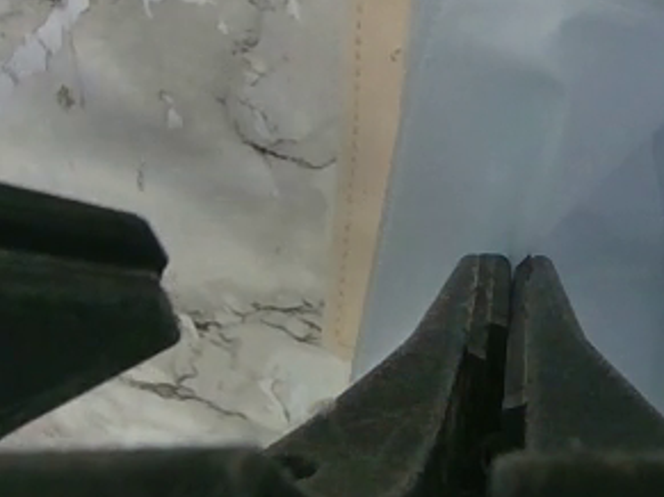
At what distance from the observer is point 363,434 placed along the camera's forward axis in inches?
3.28

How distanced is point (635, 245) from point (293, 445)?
8.9 centimetres

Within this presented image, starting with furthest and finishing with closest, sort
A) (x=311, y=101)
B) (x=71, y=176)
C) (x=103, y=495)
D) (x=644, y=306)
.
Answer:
(x=71, y=176) > (x=311, y=101) > (x=644, y=306) > (x=103, y=495)

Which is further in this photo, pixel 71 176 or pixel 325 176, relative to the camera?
pixel 71 176

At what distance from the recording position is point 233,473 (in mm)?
36

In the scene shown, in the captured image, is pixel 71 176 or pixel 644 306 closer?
pixel 644 306

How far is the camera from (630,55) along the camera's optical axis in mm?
150

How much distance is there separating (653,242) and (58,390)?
0.095m

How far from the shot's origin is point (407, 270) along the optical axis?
7.52 inches

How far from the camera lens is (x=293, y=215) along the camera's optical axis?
21.2 centimetres

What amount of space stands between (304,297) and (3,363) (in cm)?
7.4

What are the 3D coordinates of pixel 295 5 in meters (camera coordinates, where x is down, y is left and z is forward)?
(-0.047, 0.007, 0.193)

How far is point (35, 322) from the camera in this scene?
155 mm

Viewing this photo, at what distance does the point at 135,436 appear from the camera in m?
0.268

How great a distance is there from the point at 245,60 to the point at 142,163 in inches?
1.58

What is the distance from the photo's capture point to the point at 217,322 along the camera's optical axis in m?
0.236

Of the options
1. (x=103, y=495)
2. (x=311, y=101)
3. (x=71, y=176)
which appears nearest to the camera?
(x=103, y=495)

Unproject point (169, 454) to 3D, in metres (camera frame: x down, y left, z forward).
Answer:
(0.007, 0.005, 0.036)

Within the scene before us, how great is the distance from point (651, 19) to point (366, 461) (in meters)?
0.100

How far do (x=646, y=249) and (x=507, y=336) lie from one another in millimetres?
55

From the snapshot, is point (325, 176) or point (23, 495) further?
point (325, 176)

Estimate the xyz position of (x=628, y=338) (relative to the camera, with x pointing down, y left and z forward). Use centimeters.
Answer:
(1.6, -5.0, 16.3)

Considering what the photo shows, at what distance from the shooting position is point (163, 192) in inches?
9.07
